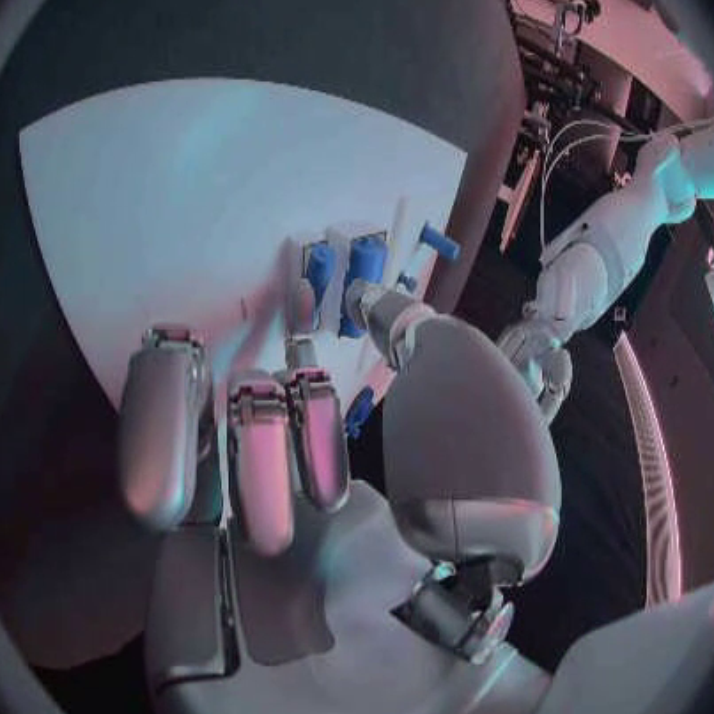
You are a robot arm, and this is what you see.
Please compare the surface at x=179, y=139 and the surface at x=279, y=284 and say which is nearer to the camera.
I'd say the surface at x=179, y=139.
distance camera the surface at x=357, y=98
I'd estimate 4 inches.
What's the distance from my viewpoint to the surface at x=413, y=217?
9 inches.
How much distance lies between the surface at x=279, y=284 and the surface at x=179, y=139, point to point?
3 inches
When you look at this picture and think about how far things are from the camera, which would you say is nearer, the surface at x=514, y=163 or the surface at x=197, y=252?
The surface at x=197, y=252 is closer to the camera.
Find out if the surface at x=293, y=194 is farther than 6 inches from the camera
No.
